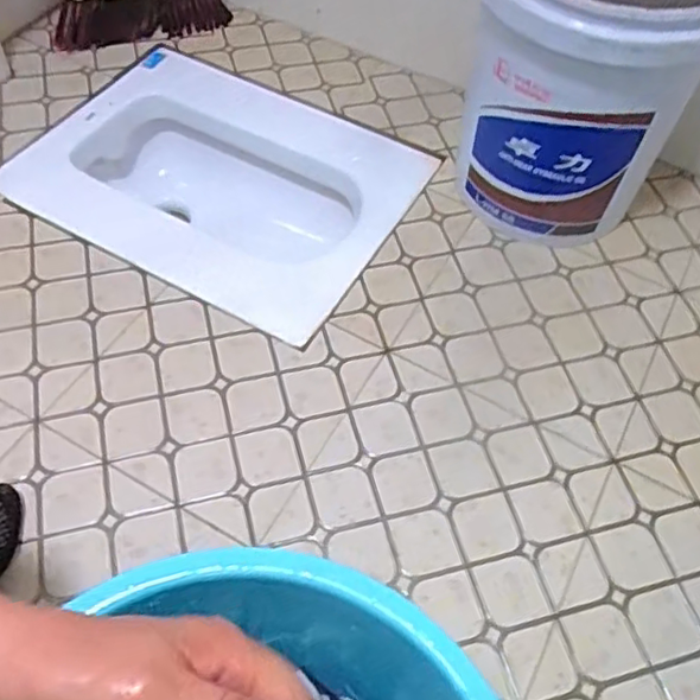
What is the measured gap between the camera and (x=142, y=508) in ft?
2.620

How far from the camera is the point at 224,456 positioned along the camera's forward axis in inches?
33.25

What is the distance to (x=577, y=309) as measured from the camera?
39.00 inches

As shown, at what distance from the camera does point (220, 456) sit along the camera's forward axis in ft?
2.769

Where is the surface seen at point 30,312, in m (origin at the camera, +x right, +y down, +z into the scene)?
(-0.428, -0.050, 0.957)

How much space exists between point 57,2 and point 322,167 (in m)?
0.659

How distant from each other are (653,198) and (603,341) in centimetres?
30.5

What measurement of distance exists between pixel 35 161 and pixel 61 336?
35.9 centimetres

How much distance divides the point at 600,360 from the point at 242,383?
46.5 cm

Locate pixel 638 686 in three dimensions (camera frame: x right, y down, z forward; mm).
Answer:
(284, 330, 716)

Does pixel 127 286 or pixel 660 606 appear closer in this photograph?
pixel 660 606

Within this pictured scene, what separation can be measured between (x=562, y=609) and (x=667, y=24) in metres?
0.622

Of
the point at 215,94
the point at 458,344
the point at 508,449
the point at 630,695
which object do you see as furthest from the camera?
the point at 215,94

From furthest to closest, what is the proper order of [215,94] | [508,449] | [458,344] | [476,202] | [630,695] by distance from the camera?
[215,94] > [476,202] > [458,344] > [508,449] > [630,695]

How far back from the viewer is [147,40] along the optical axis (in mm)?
1405

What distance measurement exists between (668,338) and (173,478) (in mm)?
669

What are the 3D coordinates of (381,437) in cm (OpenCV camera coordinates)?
(3.8, 10.4, 86.6)

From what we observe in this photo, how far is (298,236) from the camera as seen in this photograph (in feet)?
4.091

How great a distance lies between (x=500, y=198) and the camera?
103.9 cm

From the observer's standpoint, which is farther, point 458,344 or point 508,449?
point 458,344

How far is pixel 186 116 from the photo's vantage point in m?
1.220

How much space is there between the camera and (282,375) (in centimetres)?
91.1
